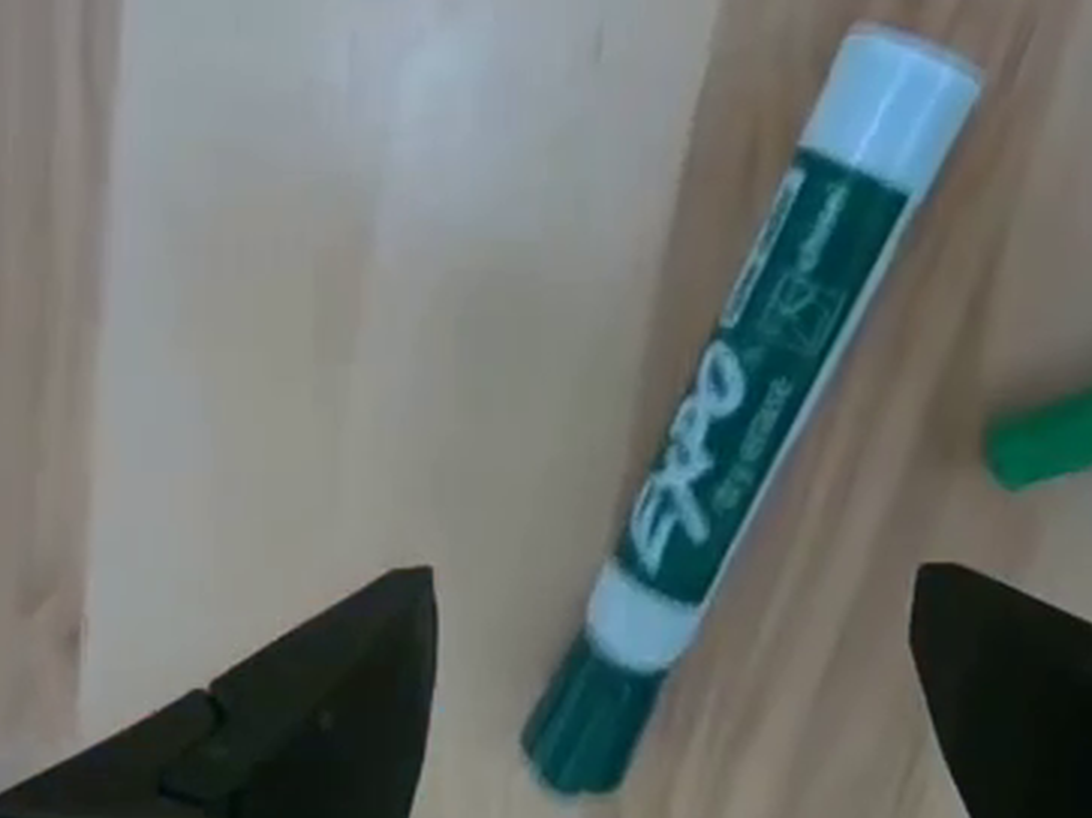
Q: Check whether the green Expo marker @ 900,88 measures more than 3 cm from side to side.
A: no
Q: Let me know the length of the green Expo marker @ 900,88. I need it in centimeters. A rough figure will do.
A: 12 cm
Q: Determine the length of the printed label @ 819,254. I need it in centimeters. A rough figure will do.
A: 6 cm
